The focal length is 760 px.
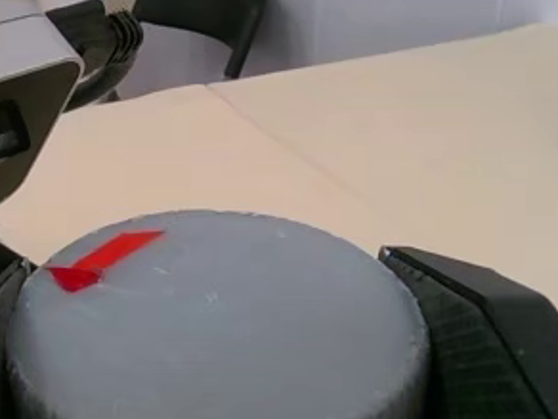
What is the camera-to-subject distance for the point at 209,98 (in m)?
0.64

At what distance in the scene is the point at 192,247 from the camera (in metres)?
0.10

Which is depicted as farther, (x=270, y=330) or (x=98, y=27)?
(x=98, y=27)

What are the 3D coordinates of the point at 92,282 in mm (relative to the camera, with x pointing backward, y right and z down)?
(-91, -23, 9)

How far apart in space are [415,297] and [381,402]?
2.1 cm

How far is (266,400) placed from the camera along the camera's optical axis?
74 millimetres

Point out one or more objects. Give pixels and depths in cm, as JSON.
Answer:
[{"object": "ribbed grey lid", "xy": [214, 333], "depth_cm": 8.2}]

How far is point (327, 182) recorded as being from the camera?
0.50m

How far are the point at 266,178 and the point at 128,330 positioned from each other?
0.43 meters

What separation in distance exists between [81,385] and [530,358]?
43 mm

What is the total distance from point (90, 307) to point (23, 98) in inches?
1.59

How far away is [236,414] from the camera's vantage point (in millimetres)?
73

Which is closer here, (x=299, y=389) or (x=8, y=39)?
(x=299, y=389)

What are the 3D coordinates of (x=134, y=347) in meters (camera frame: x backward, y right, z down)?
(-0.080, -0.016, 0.015)

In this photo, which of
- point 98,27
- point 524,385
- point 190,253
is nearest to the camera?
point 524,385

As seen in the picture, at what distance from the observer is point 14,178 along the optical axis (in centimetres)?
13.1

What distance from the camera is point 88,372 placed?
76 millimetres

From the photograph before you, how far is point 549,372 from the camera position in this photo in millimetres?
71
